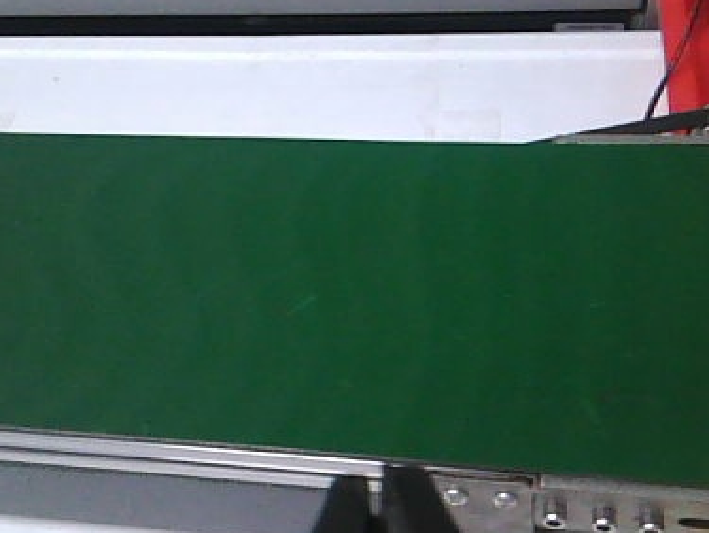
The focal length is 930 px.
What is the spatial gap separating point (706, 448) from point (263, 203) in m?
0.189

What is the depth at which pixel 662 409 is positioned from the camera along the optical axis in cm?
29.0

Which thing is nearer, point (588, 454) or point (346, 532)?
point (346, 532)

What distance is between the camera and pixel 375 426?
30.0cm

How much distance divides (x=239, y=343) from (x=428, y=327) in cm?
6.7

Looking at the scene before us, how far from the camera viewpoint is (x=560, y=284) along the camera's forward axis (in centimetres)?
32.9

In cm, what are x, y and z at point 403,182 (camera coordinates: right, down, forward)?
(2.0, -3.4, 37.1)

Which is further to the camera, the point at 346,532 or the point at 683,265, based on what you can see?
the point at 683,265

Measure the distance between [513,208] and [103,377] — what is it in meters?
0.163

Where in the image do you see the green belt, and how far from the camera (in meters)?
[265,303], 0.340 meters

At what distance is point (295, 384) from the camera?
0.315 m

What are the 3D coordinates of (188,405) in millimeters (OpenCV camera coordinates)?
(-56, 47, 315)

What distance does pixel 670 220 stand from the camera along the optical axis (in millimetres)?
341

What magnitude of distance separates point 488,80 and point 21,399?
0.308m

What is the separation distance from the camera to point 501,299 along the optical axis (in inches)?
12.91

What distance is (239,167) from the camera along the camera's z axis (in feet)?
1.277

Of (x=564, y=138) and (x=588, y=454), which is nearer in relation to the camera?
(x=588, y=454)

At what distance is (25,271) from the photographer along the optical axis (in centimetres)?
36.7
